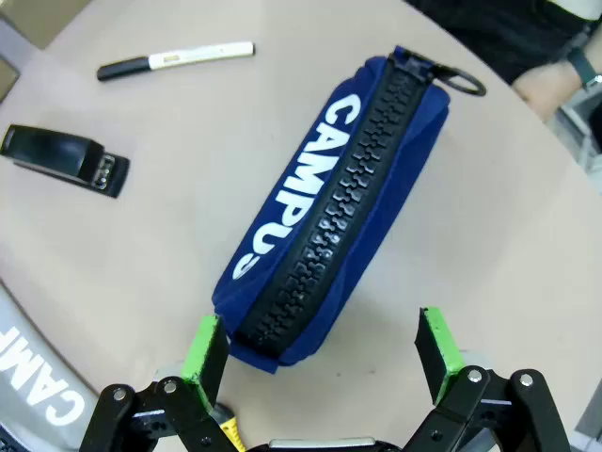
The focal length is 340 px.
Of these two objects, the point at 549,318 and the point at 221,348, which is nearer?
the point at 221,348

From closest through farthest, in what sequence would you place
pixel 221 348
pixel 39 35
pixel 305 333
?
pixel 221 348 < pixel 305 333 < pixel 39 35

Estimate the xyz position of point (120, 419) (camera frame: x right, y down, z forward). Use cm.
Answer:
(-5.0, 5.1, 7.6)

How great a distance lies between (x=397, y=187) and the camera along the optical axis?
18.6 cm

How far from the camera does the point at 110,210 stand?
0.24 metres

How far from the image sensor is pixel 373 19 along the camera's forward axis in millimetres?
278

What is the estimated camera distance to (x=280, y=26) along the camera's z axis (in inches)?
10.48

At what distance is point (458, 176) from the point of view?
27.0cm

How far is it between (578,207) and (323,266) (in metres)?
0.32

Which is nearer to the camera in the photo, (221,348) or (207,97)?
(221,348)

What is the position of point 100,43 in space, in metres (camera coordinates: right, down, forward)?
(-0.187, -0.176, 0.246)

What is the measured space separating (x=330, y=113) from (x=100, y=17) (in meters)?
0.25

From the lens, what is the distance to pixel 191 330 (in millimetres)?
236

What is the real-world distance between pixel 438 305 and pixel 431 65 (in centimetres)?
18.0

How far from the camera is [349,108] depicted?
0.757ft

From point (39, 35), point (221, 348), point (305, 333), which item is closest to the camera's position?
point (221, 348)

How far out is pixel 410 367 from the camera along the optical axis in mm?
250

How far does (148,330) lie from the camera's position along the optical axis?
0.760 ft

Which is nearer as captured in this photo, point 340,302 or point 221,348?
point 221,348

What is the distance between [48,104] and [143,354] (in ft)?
0.77

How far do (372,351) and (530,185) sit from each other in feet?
0.72

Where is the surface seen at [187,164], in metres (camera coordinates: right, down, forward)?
(-0.085, -0.052, 0.247)

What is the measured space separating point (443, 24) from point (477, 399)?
16.76 inches
